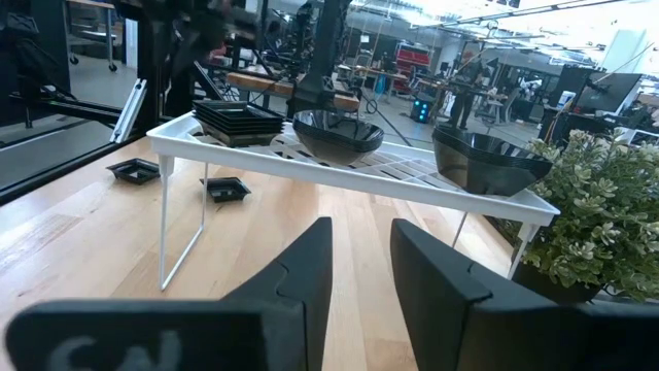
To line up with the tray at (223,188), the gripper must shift left.
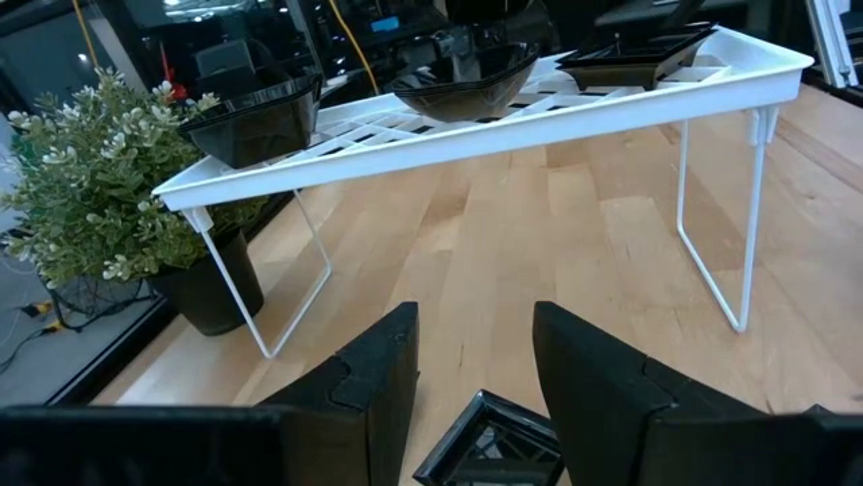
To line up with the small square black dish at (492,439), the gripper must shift right.
